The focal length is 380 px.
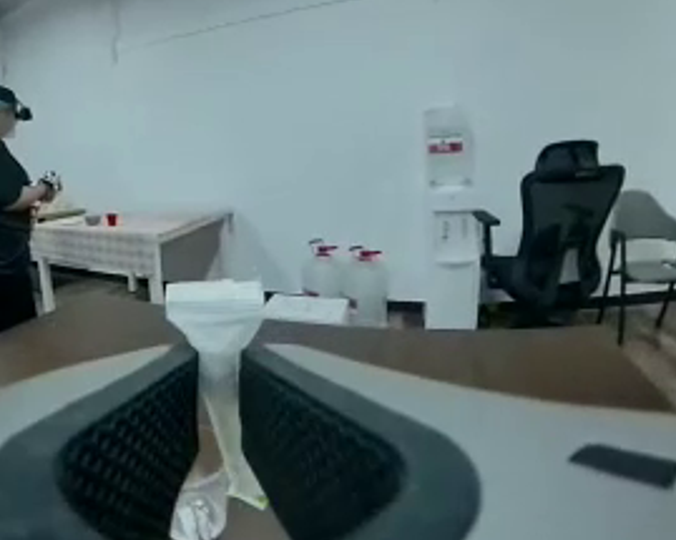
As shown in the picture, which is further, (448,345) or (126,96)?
(126,96)

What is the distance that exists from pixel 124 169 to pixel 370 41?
2.403 metres

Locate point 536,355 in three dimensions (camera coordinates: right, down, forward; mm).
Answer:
(383, 175, 767)

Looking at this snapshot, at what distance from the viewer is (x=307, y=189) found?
2.767m

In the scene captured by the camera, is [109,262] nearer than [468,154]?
Yes

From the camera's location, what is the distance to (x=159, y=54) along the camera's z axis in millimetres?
2595

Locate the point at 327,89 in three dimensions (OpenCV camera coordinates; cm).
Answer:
(-2.2, -126.0, 251.6)

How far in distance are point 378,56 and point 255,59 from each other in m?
0.928

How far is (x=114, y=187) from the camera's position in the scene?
3051 mm

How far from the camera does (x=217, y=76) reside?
8.500 feet

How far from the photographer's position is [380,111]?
2518 mm

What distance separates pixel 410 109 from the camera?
2487mm

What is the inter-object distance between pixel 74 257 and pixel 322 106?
1.991 metres

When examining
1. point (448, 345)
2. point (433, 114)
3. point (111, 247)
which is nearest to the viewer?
point (448, 345)

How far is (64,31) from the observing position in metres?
2.635

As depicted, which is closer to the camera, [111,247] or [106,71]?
[111,247]

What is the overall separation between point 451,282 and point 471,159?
796mm

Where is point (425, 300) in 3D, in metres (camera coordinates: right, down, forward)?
(0.573, 0.203, 2.648)

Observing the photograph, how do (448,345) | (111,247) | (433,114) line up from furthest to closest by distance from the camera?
(433,114) > (111,247) > (448,345)

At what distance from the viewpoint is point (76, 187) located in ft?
10.275

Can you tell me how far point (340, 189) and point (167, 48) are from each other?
6.222 feet

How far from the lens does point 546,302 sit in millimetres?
2003

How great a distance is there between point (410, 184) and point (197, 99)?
178.7 cm
